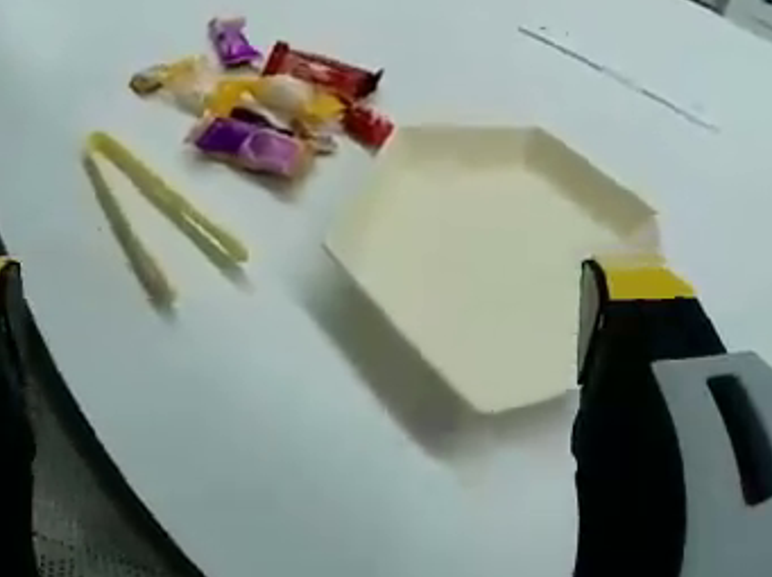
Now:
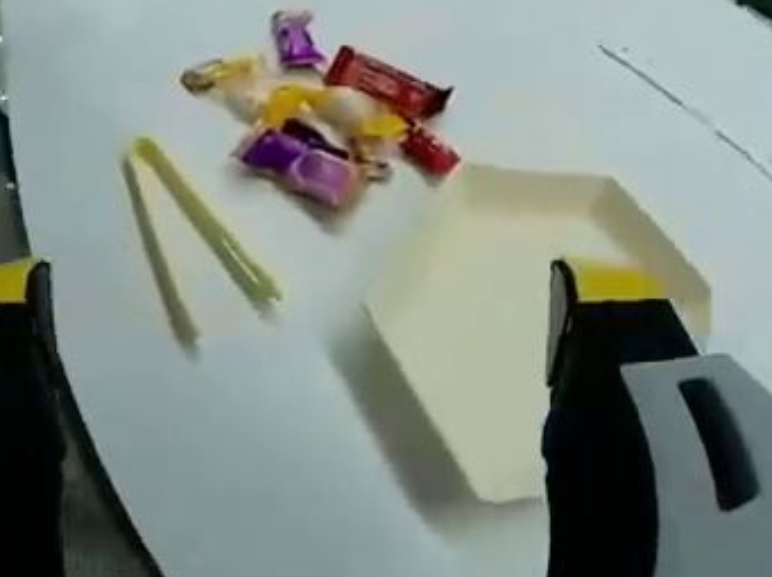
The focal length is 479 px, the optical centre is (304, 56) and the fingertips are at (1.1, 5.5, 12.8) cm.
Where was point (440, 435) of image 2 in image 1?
[424, 354]
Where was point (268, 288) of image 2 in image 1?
[234, 254]
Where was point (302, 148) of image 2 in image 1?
[250, 128]
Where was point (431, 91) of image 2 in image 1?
[363, 74]
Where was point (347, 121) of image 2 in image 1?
[288, 105]
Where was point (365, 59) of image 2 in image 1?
[299, 52]
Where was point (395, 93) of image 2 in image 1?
[330, 78]
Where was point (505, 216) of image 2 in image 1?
[443, 169]
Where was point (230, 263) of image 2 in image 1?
[196, 235]
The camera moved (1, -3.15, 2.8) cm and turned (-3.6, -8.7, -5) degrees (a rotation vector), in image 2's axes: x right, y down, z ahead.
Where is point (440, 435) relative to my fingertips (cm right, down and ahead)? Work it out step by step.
Same point in image 1: (424, 354)
Lens distortion: too large to triangulate
Depth ≈ 14.4 cm
Right of the camera ≈ 5.6 cm
Down from the camera ≈ 15.5 cm
From the fingertips = (right, down, depth) - fingertips = (5.6, 15.5, 14.4) - (1.1, 5.5, 12.8) = (4.5, 10.0, 1.6) cm
Would the fingertips close on that exact spot? no
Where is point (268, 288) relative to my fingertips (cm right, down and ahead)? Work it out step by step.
Same point in image 1: (234, 254)
Lens distortion: too large to triangulate
Depth ≈ 22.7 cm
Right of the camera ≈ -1.9 cm
Down from the camera ≈ 12.0 cm
From the fingertips = (right, down, depth) - fingertips = (-1.9, 12.0, 22.7) - (1.1, 5.5, 12.8) = (-3.0, 6.5, 9.9) cm
Would the fingertips close on that exact spot? no
